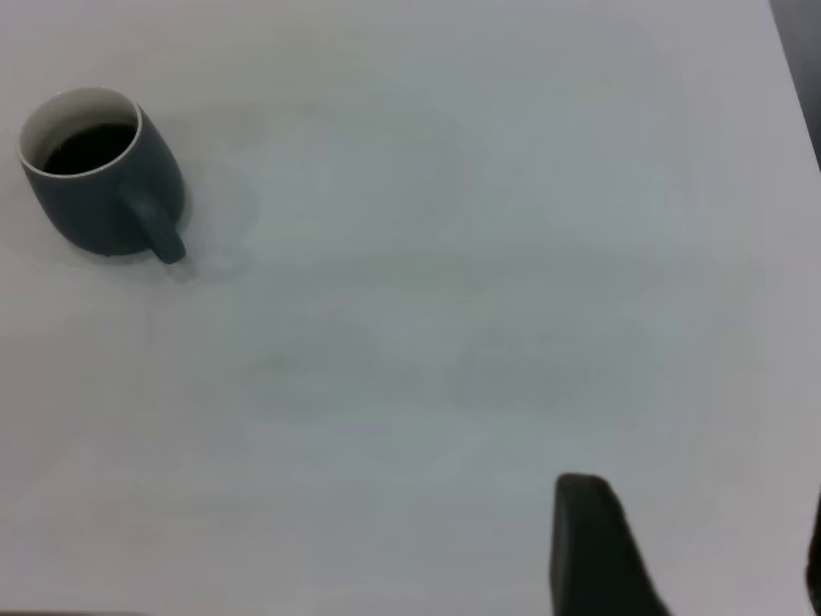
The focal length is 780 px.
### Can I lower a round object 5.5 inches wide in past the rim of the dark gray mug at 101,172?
nope

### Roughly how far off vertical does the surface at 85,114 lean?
30 degrees

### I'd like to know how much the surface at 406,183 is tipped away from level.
0 degrees

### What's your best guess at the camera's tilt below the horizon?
61 degrees

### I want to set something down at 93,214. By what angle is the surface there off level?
85 degrees

